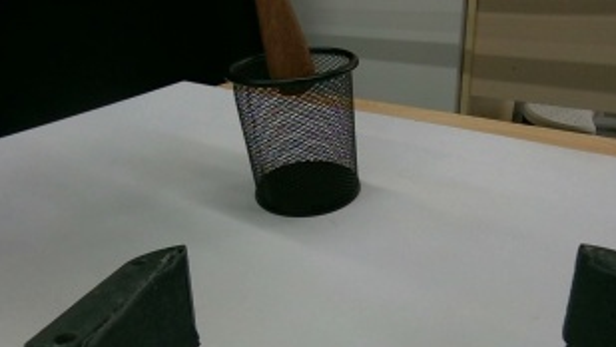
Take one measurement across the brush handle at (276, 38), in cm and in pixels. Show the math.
Actual size ≈ 2.9 cm
Endpoints: (261, 41), (302, 33)
Apparent size = √((302 − 261)² + (41 − 33)²) = 42 px
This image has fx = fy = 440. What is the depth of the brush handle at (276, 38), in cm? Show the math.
Depth = focal length × actual size ÷ apparent size = 440 × 2.9 ÷ 42 = 30.4 cm
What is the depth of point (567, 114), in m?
1.792
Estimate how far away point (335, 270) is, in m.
0.259
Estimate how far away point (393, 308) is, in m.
0.229
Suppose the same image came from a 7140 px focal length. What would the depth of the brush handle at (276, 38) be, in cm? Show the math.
Depth = focal length × actual size ÷ apparent size = 7140 × 2.9 ÷ 42 = 493.0 cm
